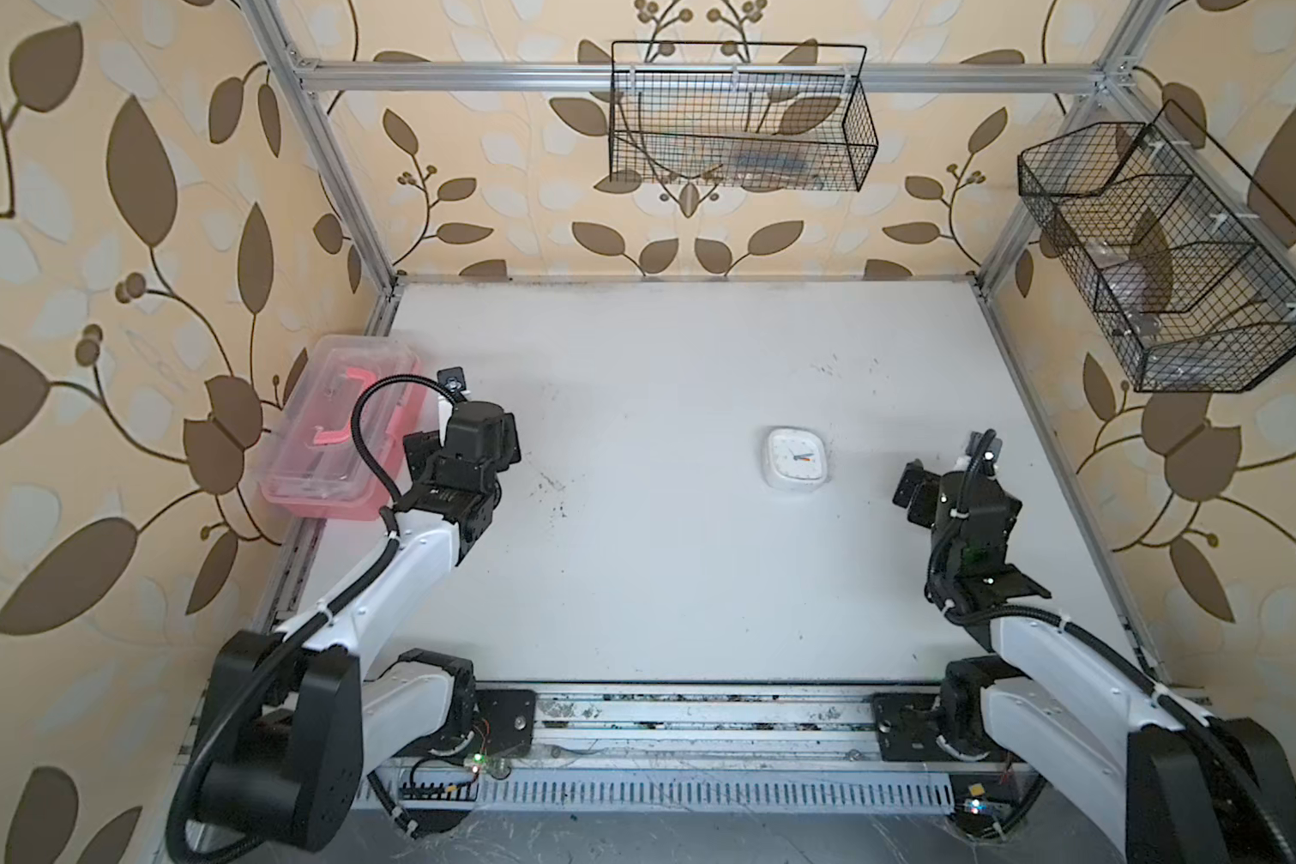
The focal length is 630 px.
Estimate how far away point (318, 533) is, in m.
0.932
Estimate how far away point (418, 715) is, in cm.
59.7
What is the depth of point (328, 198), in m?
1.083
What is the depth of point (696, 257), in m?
1.238
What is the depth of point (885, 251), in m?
1.210
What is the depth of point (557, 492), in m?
0.959
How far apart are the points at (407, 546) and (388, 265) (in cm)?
82.1
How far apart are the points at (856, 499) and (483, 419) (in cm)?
56.1
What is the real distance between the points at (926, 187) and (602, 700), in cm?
95.2
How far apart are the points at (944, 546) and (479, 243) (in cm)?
91.8
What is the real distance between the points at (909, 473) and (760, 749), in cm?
37.9
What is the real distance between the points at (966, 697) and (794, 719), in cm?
20.5
